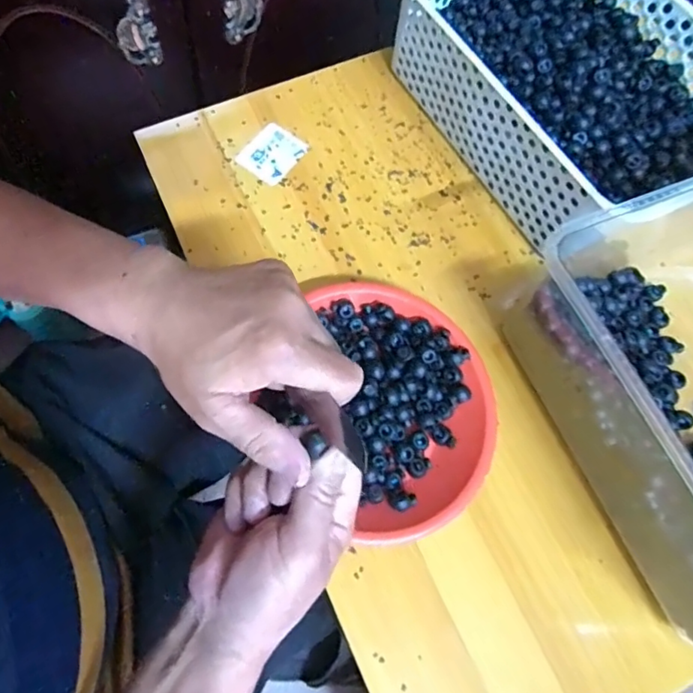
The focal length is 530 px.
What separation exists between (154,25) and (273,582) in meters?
0.51

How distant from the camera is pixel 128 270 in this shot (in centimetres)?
28.8

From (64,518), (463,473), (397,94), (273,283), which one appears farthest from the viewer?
(397,94)

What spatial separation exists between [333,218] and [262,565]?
317mm

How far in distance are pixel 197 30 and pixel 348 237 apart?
28.3 centimetres

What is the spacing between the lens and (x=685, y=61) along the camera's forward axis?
501 millimetres

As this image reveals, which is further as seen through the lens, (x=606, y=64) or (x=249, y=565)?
(x=606, y=64)

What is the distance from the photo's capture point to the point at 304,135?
0.52 m

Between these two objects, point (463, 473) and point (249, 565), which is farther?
point (463, 473)

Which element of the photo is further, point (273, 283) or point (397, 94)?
point (397, 94)

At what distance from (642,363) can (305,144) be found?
350 millimetres

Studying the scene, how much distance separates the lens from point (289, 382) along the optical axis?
277mm

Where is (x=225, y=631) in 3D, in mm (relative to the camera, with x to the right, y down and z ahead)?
(-65, 144, 287)

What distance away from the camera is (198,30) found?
0.52 metres

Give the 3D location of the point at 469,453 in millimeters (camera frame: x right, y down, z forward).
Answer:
(87, 76, 431)

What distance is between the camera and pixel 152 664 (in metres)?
0.31

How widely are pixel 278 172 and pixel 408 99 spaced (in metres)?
0.16

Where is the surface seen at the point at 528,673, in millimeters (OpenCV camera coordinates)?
(123, 229, 435)

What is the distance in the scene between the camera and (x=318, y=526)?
28.7 centimetres

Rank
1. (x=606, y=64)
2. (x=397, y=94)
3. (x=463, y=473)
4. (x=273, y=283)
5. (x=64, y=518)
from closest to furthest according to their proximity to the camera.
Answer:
(x=273, y=283) < (x=64, y=518) < (x=463, y=473) < (x=606, y=64) < (x=397, y=94)

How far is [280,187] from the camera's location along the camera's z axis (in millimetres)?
497

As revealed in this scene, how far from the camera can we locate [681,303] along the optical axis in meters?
0.51

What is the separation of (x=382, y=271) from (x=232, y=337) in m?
0.25
